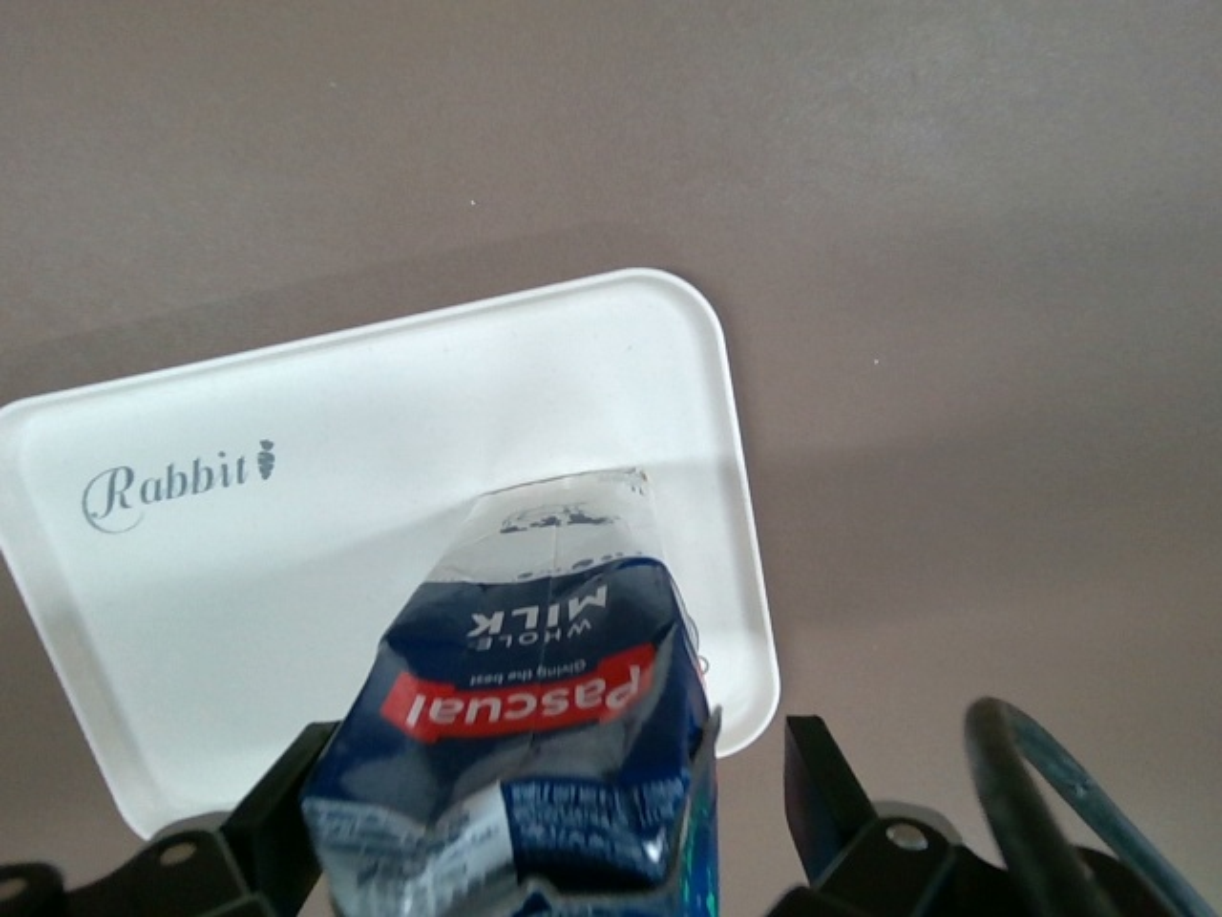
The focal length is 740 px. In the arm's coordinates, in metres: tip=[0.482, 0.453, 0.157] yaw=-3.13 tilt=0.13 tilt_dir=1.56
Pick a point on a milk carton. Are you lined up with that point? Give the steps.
Milk carton: pixel (526, 746)
Where the gripper would land: (587, 516)
Offset right in the picture ≈ -0.004 m
Offset up in the picture ≈ 0.024 m, ignoring height (the point only appears below the landing spot because of the viewpoint)
Picture right, in the arm's axes = (cos(yaw), sin(yaw)) = (cos(-3.13), sin(-3.13)) = (-1.000, -0.012)
Picture up, in the arm's axes = (-sin(yaw), cos(yaw)) = (0.012, -1.000)
Move = offset right × picture right + offset up × picture up = -0.004 × (-1.000, -0.012) + 0.024 × (0.012, -1.000) = (0.004, -0.024) m
Target = tip + move = (0.482, 0.453) + (0.004, -0.024) = (0.486, 0.429) m
Distance to move = √(0.004² + (-0.024)²) = 0.024 m
Lined up (within 0.02 m)? 0.024 ≥ 0.02, so no
